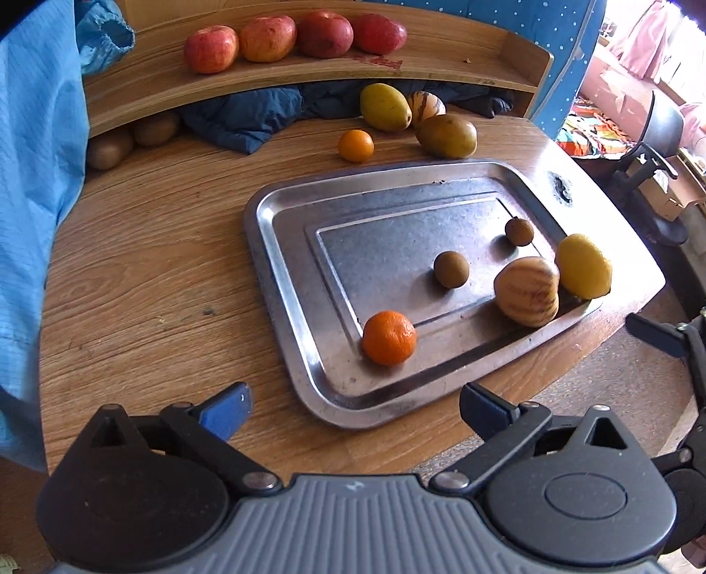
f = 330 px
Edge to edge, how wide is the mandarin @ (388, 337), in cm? Around 3.3 centimetres.
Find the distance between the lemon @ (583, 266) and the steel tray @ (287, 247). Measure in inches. Around 9.7 inches.
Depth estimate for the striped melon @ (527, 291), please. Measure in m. Around 0.205 metres.
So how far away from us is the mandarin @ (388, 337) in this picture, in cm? Around 19.0 centimetres.
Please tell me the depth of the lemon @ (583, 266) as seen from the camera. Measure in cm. Around 22.9 centimetres.
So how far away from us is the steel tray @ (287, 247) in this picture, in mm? Around 243 millimetres.
